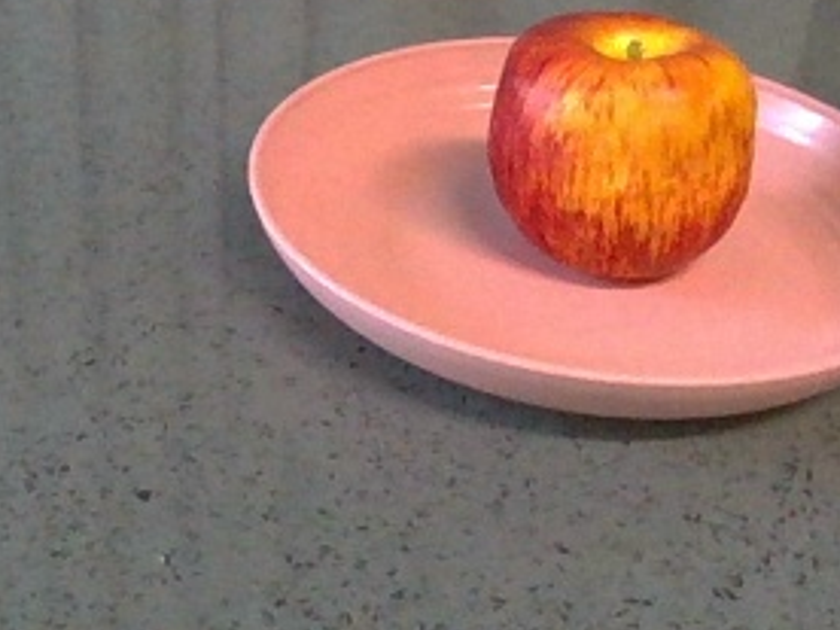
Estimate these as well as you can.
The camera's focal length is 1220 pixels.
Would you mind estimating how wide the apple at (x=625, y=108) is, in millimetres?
About 68 millimetres, judging by the image.
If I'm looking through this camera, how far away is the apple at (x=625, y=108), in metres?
About 0.302 metres.
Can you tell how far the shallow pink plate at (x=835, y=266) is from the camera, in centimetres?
Maybe 33.8 centimetres.
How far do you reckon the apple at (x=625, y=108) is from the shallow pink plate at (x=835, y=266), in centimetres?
That's roughly 8.7 centimetres.
